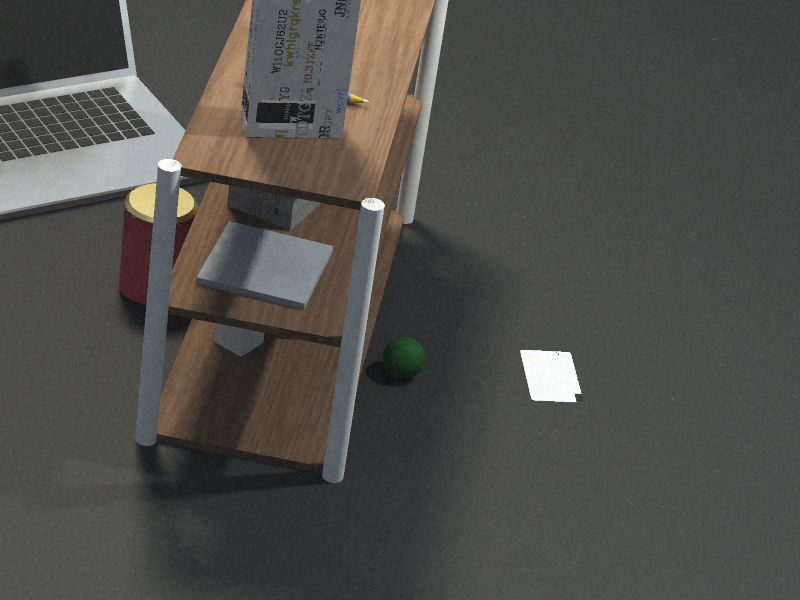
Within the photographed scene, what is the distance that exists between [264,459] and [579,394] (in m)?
0.353

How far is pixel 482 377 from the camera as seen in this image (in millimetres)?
2291

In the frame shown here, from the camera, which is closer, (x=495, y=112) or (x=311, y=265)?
(x=311, y=265)

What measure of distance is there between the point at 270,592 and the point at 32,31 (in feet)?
2.958

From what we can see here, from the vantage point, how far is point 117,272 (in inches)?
92.87

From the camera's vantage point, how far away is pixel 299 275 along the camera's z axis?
210.4 cm

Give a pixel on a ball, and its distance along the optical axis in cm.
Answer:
(404, 358), 224.3 cm

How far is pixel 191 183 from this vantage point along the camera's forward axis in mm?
2518

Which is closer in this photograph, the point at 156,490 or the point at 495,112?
the point at 156,490

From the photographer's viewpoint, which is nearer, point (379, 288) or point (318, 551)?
point (318, 551)

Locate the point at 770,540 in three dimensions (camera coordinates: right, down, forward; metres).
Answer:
(0.352, 0.229, 2.136)

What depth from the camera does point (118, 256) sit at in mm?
2384

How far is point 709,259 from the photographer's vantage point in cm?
253.4

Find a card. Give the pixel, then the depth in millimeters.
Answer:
[551, 376], 2307 millimeters

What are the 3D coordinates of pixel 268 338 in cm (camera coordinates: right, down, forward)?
(-13.4, 3.9, 228.3)

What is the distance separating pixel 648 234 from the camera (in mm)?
2561

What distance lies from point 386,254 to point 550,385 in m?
0.261

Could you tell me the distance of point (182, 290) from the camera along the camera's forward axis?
6.797 feet

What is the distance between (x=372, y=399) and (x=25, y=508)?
1.255 ft
